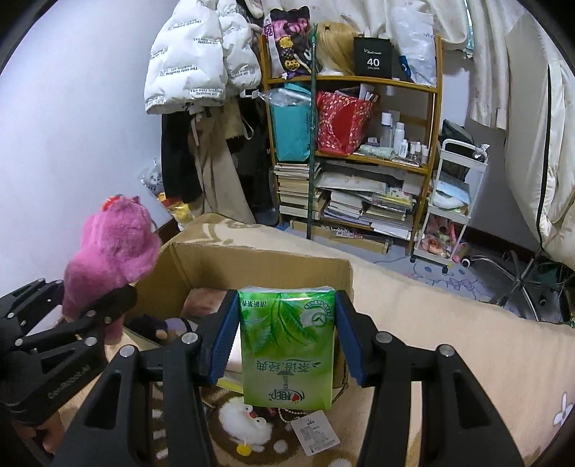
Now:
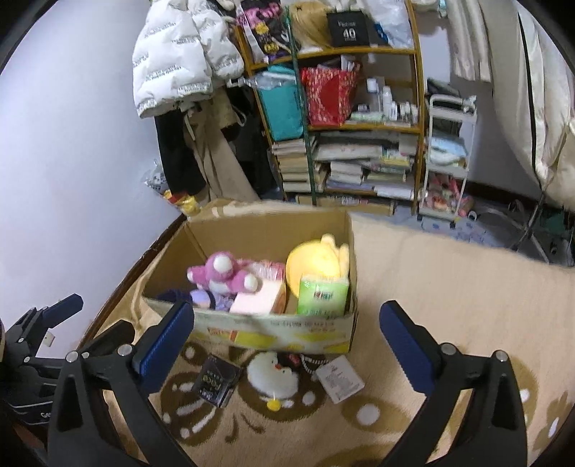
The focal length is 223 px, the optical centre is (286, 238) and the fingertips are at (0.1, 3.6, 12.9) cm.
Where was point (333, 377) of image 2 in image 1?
[308, 430]
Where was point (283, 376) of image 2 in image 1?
[256, 424]
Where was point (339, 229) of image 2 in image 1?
[337, 276]
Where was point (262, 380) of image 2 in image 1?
[234, 424]
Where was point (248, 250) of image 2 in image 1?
[236, 283]
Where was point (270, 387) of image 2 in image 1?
[241, 432]
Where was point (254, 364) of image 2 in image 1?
[227, 407]
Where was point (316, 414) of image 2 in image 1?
[287, 462]
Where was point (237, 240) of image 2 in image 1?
[224, 269]
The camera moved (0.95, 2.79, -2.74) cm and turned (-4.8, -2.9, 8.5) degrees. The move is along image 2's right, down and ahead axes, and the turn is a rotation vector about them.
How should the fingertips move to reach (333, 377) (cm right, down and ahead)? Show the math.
Same point in image 1: (308, 430)
Lens distortion: too large to triangulate
Depth by eye ≈ 21.9 cm
Right of the camera ≈ 5.4 cm
Down from the camera ≈ 16.3 cm
From the fingertips = (right, down, depth) − fingertips = (5.4, 16.3, 21.9) − (0.1, 3.6, 12.9) = (5.3, 12.7, 9.0) cm
If I closed now, would that point be between the fingertips? no
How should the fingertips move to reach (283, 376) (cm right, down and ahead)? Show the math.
Same point in image 1: (256, 424)
Lens distortion: too large to triangulate
Depth by eye ≈ 20.5 cm
Right of the camera ≈ -0.4 cm
Down from the camera ≈ 14.7 cm
From the fingertips = (right, down, depth) − fingertips = (-0.4, 14.7, 20.5) − (0.1, 3.6, 12.9) = (-0.5, 11.1, 7.6) cm
If I closed now, would that point be between the fingertips? no
